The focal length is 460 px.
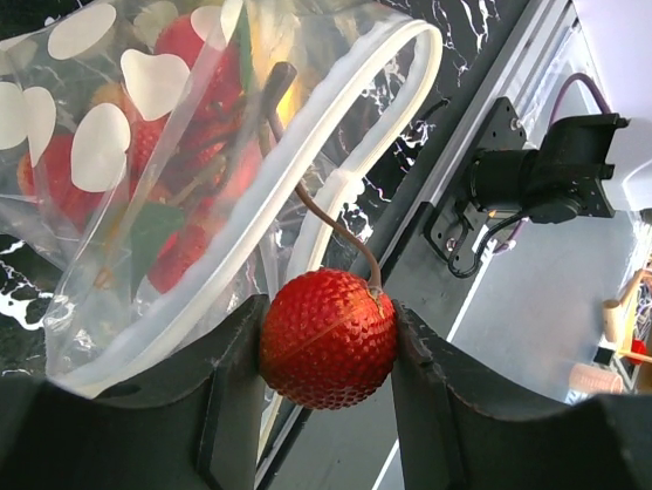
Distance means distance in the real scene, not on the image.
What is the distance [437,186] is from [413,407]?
39.5 centimetres

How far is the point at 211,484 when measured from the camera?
0.070 meters

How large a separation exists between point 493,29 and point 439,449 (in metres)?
0.539

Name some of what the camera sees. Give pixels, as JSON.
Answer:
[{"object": "zip-top bag", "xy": [101, 138]}, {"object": "bumpy red berry", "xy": [311, 326]}]

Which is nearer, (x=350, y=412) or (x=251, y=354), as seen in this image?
(x=251, y=354)

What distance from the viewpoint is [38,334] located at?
265mm

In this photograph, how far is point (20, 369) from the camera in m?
0.261

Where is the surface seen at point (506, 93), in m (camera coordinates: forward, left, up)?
(0.524, -0.210, 0.176)

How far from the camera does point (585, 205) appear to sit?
15.18 inches

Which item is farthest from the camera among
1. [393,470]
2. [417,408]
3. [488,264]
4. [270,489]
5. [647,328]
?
[647,328]

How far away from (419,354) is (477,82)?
18.53 inches

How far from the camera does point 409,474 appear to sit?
9.2 cm

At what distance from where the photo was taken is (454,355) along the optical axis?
0.306 ft

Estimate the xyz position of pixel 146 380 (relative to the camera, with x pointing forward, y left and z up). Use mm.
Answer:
(77, 30, -23)

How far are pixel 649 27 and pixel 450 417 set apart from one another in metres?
0.722

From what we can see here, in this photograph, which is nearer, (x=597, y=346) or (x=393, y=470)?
(x=393, y=470)

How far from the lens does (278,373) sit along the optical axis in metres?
0.120

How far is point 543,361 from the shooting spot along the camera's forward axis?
64.4 centimetres
